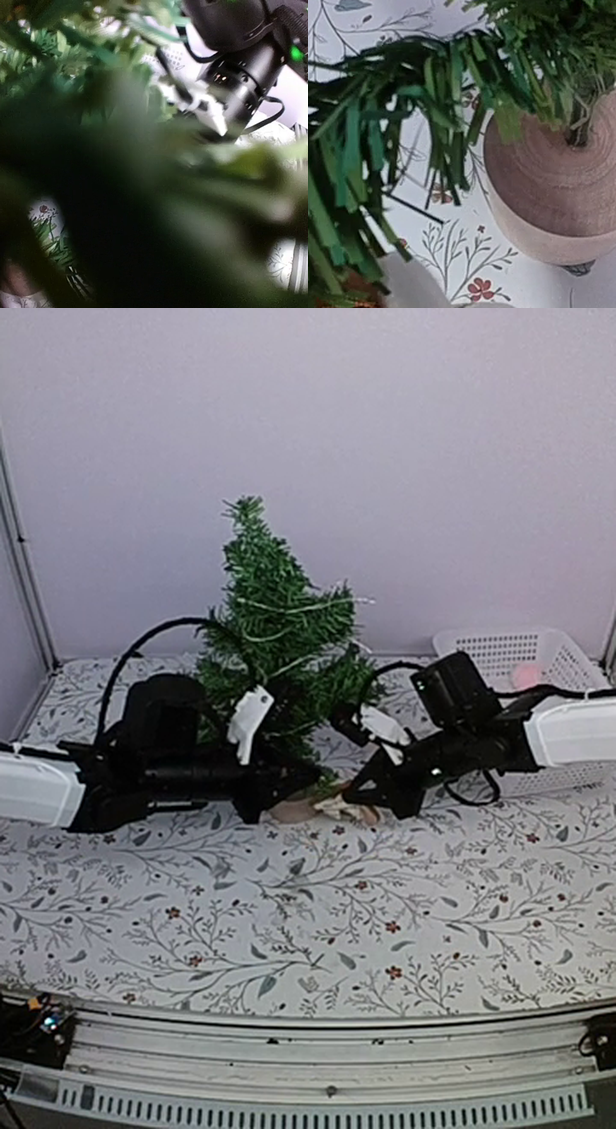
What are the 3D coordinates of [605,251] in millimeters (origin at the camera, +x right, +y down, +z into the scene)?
(72, 47, 193)

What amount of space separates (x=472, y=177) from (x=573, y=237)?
81mm

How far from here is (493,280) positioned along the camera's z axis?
19.9 cm

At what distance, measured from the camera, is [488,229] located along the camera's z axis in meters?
0.213

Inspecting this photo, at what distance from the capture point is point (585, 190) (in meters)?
0.166

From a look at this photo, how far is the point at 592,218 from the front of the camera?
0.160 m

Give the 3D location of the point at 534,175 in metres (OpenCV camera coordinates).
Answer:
(0.030, 0.009, 0.171)

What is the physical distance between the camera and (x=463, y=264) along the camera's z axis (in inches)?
8.08

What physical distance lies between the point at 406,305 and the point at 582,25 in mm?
71

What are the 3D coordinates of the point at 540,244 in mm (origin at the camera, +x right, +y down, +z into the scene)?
(35, 40, 178)

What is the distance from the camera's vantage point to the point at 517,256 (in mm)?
204

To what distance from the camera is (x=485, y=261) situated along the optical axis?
205mm

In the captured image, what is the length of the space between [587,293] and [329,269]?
0.162 m

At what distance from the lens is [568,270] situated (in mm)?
197

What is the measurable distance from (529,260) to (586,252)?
0.108 ft

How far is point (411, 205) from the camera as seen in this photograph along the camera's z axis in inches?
8.84
